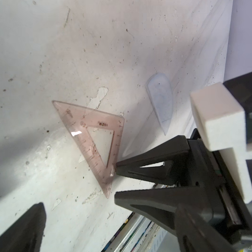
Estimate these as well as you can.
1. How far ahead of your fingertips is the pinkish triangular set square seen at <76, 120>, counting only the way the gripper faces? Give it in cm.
6.0
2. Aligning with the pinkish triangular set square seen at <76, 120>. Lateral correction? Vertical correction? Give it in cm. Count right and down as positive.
-3.1, -2.9
